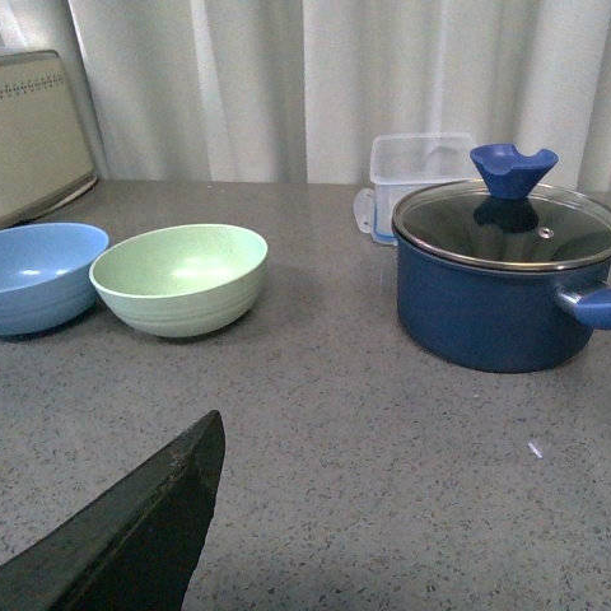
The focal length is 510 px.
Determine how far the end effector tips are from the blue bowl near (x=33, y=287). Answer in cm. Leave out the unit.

37.3

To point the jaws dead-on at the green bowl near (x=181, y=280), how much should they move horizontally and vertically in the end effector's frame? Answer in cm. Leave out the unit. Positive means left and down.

[+19.0, +13.5]

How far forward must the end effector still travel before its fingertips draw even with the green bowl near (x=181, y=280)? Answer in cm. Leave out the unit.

33.3

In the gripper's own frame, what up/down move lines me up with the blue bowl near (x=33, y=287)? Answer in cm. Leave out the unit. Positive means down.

+9.7

